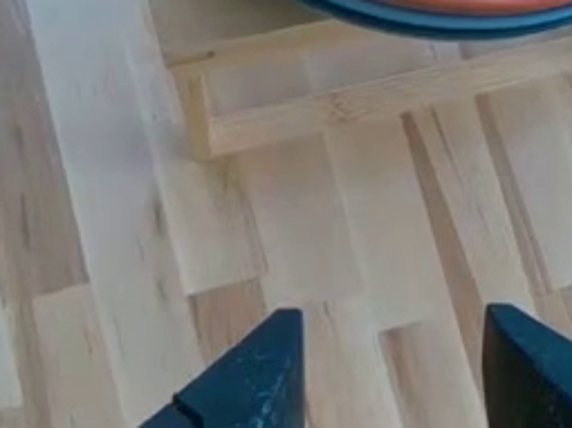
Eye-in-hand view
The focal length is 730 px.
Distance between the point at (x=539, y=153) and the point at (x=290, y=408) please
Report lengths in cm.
35.1 cm
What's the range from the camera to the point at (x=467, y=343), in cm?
38.2 cm
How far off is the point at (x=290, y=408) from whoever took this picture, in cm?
8.3 cm
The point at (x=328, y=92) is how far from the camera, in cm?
39.0 cm
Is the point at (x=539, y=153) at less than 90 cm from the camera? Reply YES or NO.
YES
